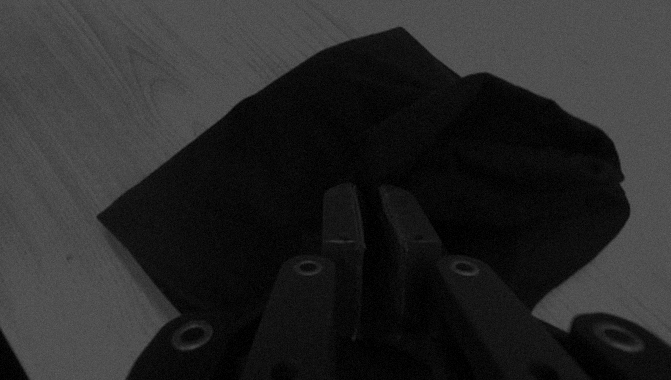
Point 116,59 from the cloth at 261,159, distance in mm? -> 137 mm
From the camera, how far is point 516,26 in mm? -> 293 mm
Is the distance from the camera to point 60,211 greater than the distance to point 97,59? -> no
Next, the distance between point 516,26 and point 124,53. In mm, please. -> 307 mm
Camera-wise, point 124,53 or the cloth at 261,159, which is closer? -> the cloth at 261,159
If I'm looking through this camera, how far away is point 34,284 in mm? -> 165 mm
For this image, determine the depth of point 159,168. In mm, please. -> 188 mm
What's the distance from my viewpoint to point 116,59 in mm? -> 223 mm
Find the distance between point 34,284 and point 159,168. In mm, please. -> 79 mm
